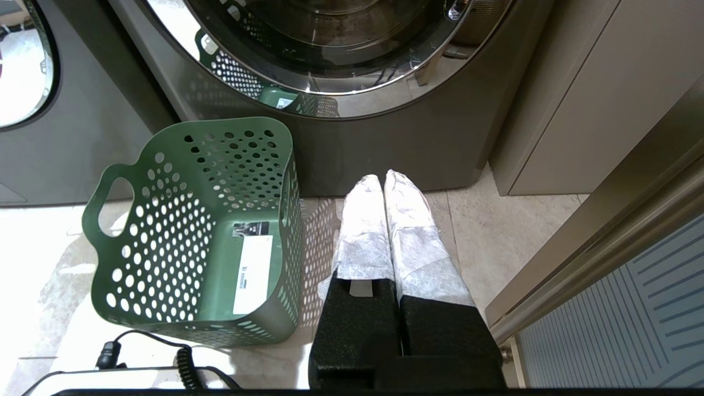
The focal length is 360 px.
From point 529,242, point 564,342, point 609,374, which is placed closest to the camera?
point 609,374

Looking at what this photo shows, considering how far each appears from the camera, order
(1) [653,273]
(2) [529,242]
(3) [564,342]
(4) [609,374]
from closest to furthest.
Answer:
(1) [653,273], (4) [609,374], (3) [564,342], (2) [529,242]

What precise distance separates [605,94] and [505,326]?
44.7cm

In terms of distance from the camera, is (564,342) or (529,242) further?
(529,242)

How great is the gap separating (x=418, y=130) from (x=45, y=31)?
652 millimetres

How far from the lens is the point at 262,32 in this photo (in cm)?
55.9

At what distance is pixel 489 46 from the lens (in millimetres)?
564

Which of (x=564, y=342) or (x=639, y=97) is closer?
(x=564, y=342)

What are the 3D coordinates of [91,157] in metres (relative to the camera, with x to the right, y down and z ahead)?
(-0.593, -0.093, 0.792)

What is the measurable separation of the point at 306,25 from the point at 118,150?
0.53m

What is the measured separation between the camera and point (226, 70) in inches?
23.11

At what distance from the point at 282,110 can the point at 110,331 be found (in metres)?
0.61

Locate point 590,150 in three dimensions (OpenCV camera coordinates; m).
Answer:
(0.503, -0.101, 0.752)

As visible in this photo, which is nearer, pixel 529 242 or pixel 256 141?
pixel 256 141

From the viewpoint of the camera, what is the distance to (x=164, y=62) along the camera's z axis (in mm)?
605

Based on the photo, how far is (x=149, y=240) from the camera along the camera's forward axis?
633 millimetres

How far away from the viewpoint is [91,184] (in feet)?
2.85

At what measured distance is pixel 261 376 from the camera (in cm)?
70.6

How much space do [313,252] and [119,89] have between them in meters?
0.52

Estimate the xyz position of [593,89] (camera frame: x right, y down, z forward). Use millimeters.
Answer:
(417, -190, 613)

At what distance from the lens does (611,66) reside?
0.57 meters

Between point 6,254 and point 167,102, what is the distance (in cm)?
61.0

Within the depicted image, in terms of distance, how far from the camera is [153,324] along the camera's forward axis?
516 millimetres
